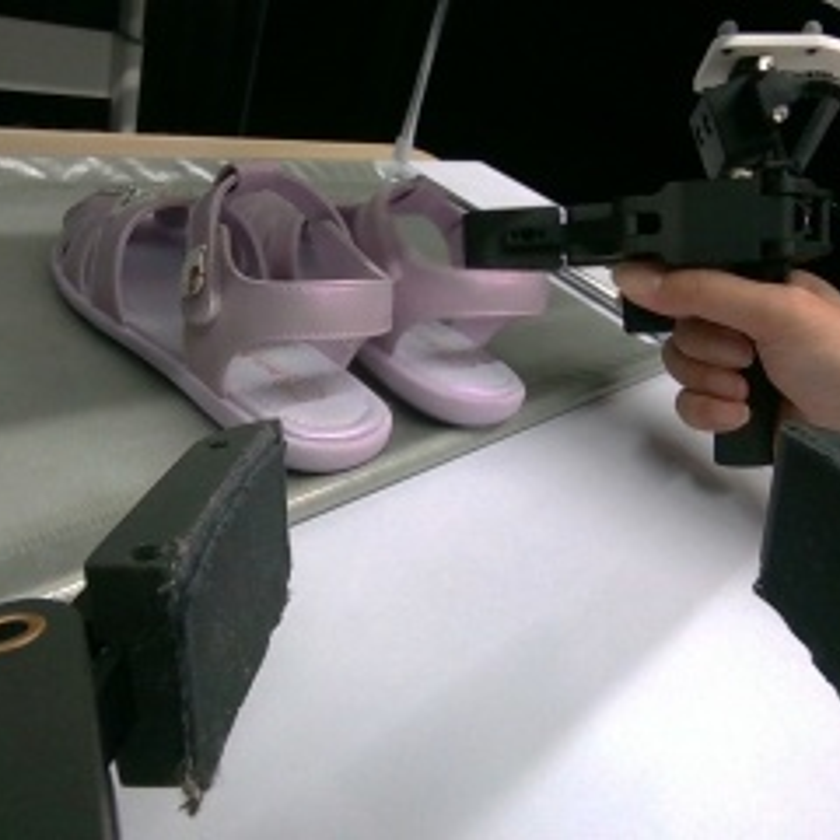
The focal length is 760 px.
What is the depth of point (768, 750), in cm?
22.1
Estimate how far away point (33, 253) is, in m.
0.310
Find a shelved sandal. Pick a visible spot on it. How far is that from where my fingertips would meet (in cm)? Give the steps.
Where the fingertips would meet: pixel (526, 470), depth ~ 11.4 cm
Shelved sandal: pixel (222, 278), depth ~ 22.7 cm
Ahead = object depth - fingertip depth = 22.7 - 11.4 = 11.3 cm
Right of the fingertips ~ -8.1 cm
Down from the fingertips ~ -5.0 cm
Total distance = sqrt(ahead**2 + right**2 + down**2) = sqrt(11.3**2 + (-8.1)**2 + (-5.0)**2) = 14.8 cm
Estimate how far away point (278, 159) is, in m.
0.497
